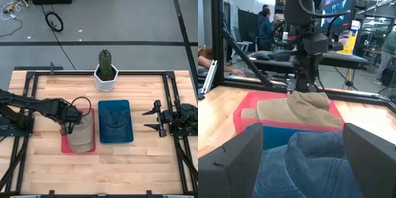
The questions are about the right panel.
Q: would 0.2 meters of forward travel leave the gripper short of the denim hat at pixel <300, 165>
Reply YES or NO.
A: NO
